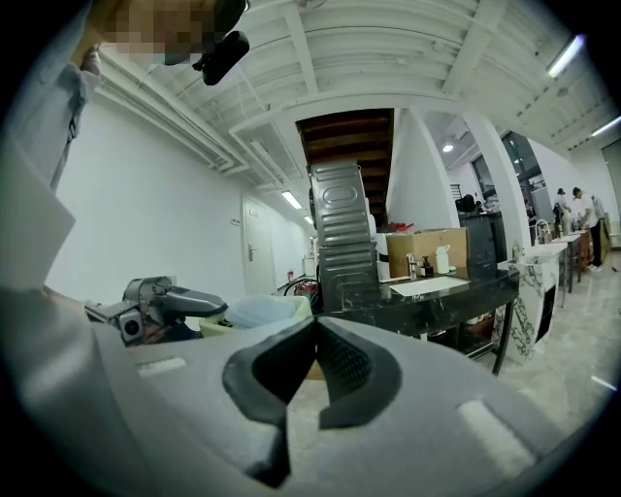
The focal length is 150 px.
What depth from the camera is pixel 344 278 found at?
1.301 metres

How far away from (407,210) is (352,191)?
3.985 feet

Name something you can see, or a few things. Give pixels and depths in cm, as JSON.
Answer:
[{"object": "basin", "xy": [257, 312], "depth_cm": 16.1}]

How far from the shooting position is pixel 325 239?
4.425 feet

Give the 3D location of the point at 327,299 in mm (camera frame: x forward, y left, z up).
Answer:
(1321, -137, -499)

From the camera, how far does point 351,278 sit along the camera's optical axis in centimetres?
128.9

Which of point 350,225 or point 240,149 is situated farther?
point 240,149

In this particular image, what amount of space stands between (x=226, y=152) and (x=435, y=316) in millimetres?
2694

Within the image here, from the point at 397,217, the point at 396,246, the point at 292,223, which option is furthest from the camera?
the point at 292,223

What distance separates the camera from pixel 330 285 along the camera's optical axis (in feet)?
4.339

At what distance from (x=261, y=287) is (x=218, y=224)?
1.537 metres

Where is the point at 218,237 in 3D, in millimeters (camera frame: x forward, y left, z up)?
(1952, 1390, 130)

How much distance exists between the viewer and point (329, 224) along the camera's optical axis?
53.11 inches

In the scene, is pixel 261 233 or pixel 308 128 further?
pixel 261 233

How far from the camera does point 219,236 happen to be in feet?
6.474

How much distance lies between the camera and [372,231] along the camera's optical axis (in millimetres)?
1293

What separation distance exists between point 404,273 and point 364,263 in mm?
358

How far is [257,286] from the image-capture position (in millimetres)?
2754
